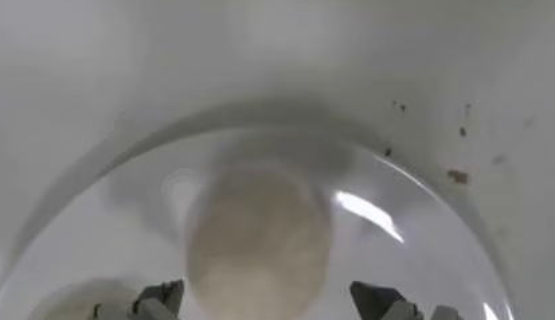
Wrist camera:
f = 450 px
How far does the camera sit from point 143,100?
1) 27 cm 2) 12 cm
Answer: 1)
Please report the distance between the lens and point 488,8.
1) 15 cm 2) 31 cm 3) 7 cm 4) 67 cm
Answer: 2)
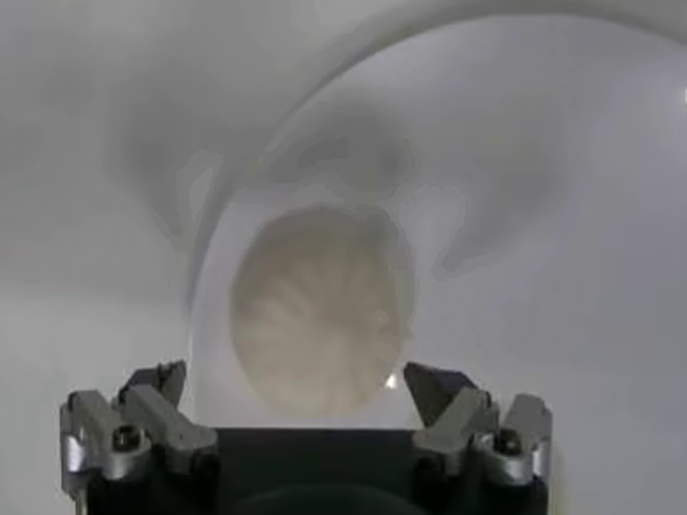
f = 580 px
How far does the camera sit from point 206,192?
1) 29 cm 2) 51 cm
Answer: 1)
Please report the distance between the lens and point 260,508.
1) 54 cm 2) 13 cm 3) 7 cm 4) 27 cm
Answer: 2)
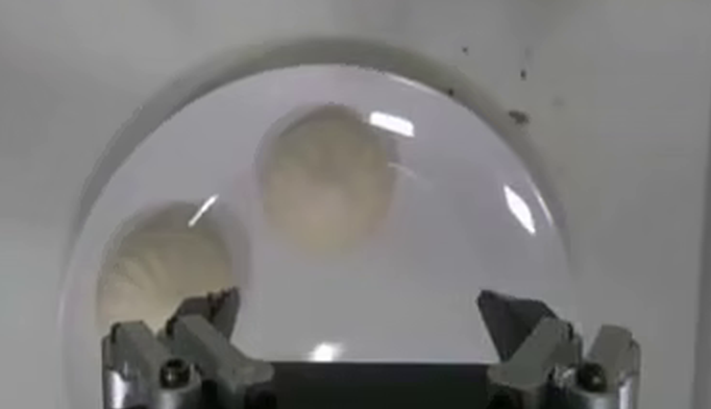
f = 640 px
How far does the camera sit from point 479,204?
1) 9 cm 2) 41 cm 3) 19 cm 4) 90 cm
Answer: 2)
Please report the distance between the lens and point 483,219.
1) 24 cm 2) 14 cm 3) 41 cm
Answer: 3)
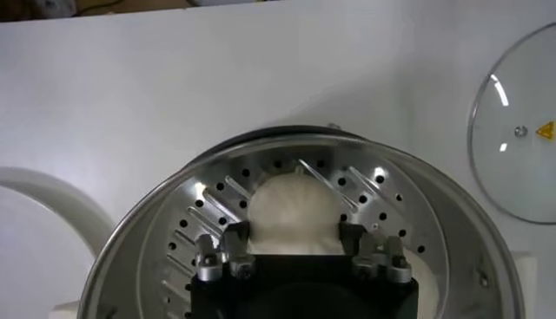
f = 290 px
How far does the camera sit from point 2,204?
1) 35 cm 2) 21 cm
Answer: 1)
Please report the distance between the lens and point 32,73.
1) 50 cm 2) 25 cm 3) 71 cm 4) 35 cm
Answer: 4)
